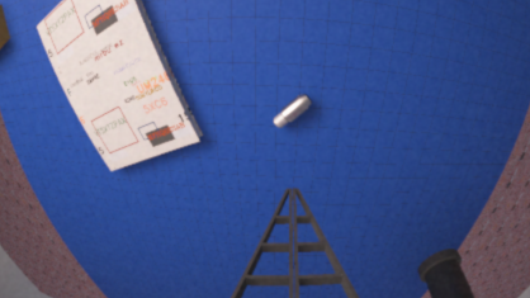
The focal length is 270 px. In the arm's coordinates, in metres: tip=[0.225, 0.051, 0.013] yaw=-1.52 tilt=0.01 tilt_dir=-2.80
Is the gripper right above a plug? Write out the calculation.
Plug: pixel (293, 110)
Spot straight below the gripper: (290, 117)
Offset right in the image ≈ 0.003 m
Offset up in the image ≈ 0.007 m
Image right, in the arm's axes = (cos(yaw), sin(yaw)) = (cos(-1.52), sin(-1.52)) = (0.051, -0.999)
Image up, in the arm's axes = (-sin(yaw), cos(yaw)) = (0.999, 0.051)
Move = offset right × image right + offset up × image up = 0.003 × (0.051, -0.999) + 0.007 × (0.999, 0.051) = (0.007, -0.003) m
Target = tip + move = (0.225, 0.051) + (0.007, -0.003) = (0.232, 0.048) m
Length of the move = √(0.007² + (-0.003)²) = 0.008 m
Lined up (within 0.02 m)? 0.008 < 0.02, so yes
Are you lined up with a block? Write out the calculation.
Block: pixel (3, 39)
Spot straight below the gripper: (290, 117)
Offset right in the image ≈ -0.389 m
Offset up in the image ≈ 0.140 m
Image right, in the arm's axes = (cos(yaw), sin(yaw)) = (cos(-1.52), sin(-1.52)) = (0.051, -0.999)
Image up, in the arm's axes = (-sin(yaw), cos(yaw)) = (0.999, 0.051)
Move = offset right × image right + offset up × image up = -0.389 × (0.051, -0.999) + 0.140 × (0.999, 0.051) = (0.120, 0.396) m
Target = tip + move = (0.225, 0.051) + (0.120, 0.396) = (0.345, 0.447) m
Length of the move = √(0.120² + 0.396²) = 0.414 m
Lined up (within 0.02 m)? 0.414 ≥ 0.02, so no
